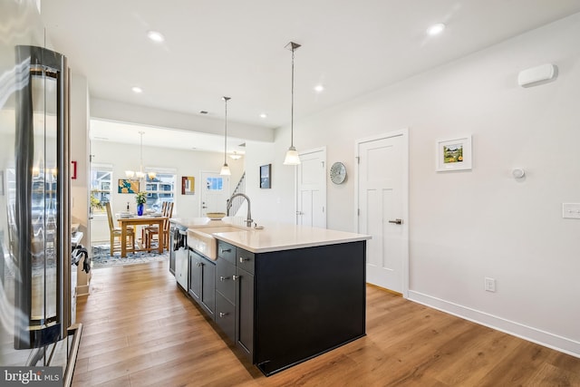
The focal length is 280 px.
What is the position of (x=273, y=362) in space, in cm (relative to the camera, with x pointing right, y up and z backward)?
(-12, -117, -190)

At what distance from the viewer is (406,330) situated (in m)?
2.56

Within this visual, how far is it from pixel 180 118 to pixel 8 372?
473 centimetres

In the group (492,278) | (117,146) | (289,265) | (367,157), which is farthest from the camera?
(117,146)

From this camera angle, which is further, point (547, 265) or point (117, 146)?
point (117, 146)

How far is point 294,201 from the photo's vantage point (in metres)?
5.34

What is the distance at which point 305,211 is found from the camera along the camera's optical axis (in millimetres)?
5082

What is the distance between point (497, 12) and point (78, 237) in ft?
13.8

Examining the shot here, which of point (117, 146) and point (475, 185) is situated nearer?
point (475, 185)

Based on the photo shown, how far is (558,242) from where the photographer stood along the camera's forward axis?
2.27 metres

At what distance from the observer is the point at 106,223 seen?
24.2 feet

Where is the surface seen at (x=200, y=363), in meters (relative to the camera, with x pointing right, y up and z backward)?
(-0.65, -1.24, -2.01)

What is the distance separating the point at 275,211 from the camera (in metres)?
5.95

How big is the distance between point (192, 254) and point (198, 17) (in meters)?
2.28

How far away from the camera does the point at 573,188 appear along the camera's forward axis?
86.8 inches

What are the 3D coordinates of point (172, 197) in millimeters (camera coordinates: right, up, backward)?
(-3606, -111, -8453)

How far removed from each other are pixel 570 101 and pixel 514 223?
42.6 inches

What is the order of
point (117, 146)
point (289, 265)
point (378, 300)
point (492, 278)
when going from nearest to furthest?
point (289, 265)
point (492, 278)
point (378, 300)
point (117, 146)

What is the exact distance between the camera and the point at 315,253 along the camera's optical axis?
2.12 metres

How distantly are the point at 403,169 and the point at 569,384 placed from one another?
228cm

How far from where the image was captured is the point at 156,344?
2.26 meters

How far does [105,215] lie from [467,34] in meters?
8.52

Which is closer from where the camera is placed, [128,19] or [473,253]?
[128,19]
